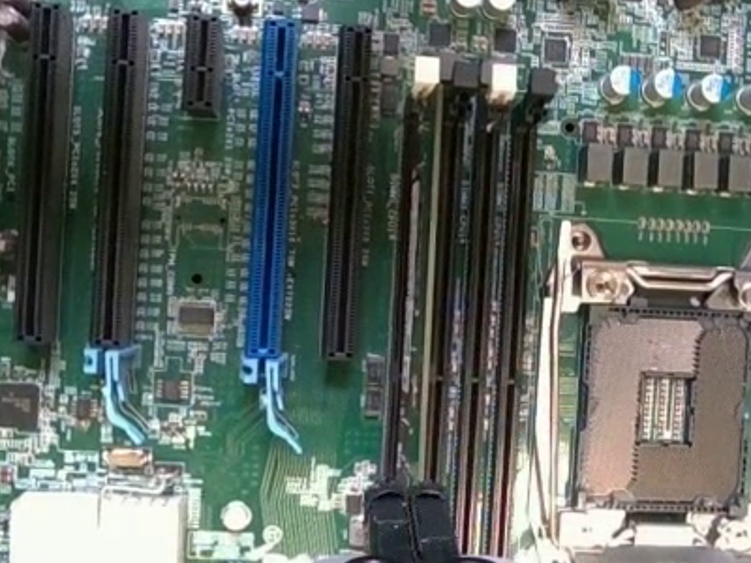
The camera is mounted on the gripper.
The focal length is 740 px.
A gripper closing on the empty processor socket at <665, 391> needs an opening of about 4.9 centimetres.
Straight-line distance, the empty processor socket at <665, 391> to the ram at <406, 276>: 8.3 centimetres.
